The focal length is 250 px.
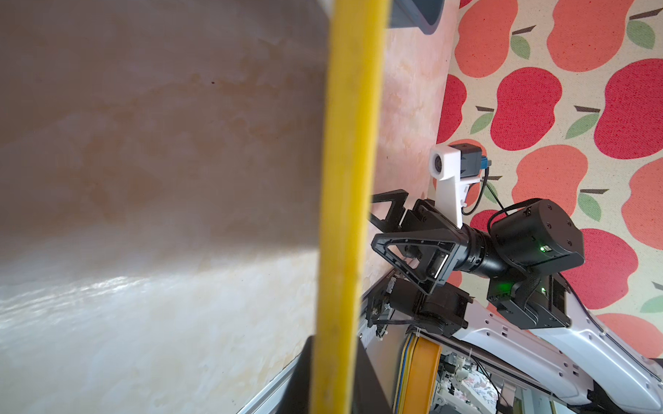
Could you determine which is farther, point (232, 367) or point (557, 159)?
point (557, 159)

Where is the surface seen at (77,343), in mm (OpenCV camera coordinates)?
(-127, 64, 126)

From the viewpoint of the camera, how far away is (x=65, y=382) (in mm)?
125

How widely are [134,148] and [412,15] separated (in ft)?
0.77

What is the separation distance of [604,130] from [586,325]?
1.542ft

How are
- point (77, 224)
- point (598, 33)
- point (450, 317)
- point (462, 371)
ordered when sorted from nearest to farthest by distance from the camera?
point (77, 224)
point (450, 317)
point (598, 33)
point (462, 371)

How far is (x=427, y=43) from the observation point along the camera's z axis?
45.6 cm

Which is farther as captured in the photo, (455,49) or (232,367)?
(455,49)

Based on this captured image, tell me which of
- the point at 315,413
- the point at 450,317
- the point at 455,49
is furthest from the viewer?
the point at 455,49

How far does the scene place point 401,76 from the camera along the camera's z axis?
0.39 meters

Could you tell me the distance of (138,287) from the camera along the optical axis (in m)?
0.14

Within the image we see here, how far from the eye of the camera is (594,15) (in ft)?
1.72

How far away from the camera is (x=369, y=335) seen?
1.636 ft

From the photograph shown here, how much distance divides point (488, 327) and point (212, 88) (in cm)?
51.5

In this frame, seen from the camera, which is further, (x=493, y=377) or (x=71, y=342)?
(x=493, y=377)

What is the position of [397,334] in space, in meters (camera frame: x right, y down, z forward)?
(0.189, 0.340, 0.703)

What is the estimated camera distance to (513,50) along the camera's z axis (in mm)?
606

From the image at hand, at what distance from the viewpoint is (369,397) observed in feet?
0.21

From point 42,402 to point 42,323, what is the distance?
0.04m

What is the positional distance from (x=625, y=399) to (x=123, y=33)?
0.64 meters

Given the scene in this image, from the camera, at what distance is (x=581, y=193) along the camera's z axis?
1.863ft

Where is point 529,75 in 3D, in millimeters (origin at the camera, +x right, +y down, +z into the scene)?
(485, -303, 596)

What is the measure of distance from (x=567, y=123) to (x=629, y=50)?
154 millimetres
